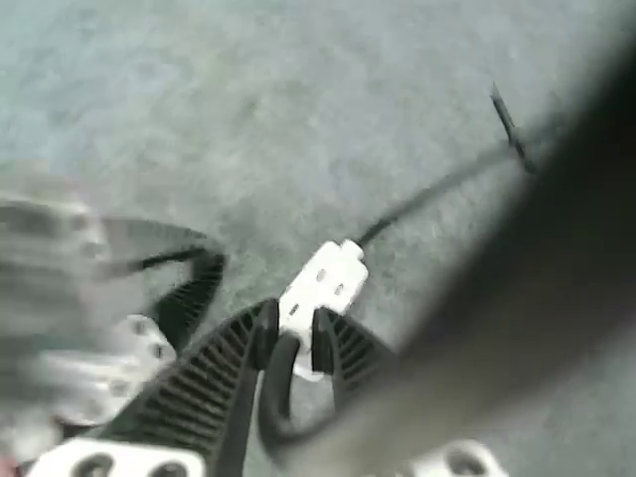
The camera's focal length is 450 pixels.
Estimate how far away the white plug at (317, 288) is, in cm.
23.2
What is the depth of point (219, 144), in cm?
25.8
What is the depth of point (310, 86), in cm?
26.3
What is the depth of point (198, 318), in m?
0.19
